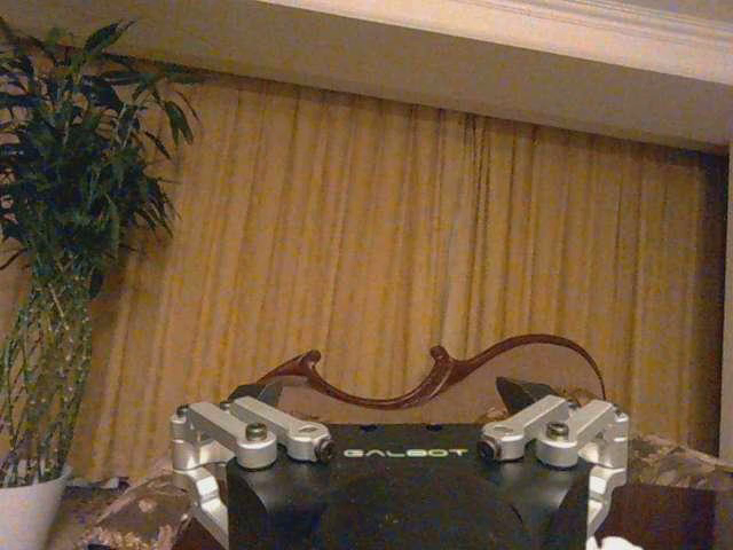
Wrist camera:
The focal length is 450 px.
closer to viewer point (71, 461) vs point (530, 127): point (71, 461)
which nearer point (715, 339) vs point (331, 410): point (331, 410)
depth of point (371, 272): 2.5 m
